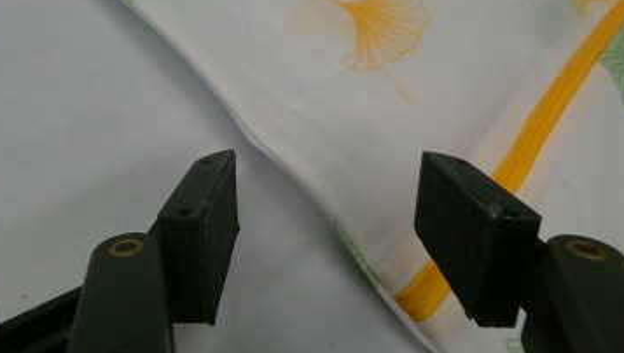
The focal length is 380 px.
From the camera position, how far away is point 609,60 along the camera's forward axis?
0.18 meters

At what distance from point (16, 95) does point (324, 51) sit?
0.328 ft

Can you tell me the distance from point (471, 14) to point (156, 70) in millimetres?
133

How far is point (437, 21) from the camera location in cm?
16.0

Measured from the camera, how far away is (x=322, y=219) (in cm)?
12.4

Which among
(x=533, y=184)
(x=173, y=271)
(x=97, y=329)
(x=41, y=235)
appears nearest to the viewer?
(x=97, y=329)

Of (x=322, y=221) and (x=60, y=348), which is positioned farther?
(x=322, y=221)

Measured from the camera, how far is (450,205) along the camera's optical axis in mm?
88

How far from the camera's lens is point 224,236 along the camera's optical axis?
8.5 cm

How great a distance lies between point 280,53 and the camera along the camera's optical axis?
0.14 m

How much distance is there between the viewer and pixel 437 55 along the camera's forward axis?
15.6cm

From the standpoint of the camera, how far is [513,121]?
158mm

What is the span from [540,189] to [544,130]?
0.087 ft

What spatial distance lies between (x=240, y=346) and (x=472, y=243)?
0.07 m

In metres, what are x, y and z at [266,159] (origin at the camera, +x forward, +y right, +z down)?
(0.123, -0.015, -0.005)

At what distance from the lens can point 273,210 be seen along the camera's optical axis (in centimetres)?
12.0

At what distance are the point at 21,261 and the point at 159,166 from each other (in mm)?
43

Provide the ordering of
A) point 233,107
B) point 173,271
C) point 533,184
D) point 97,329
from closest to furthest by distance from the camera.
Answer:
1. point 97,329
2. point 173,271
3. point 233,107
4. point 533,184

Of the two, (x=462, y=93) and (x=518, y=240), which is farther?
(x=462, y=93)

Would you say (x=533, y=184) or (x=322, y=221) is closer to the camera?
(x=322, y=221)

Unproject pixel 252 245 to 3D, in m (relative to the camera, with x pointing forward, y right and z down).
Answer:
(0.115, -0.018, 0.021)

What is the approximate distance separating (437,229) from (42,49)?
0.411ft

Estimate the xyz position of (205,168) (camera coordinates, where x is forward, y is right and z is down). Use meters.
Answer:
(0.087, -0.025, -0.002)
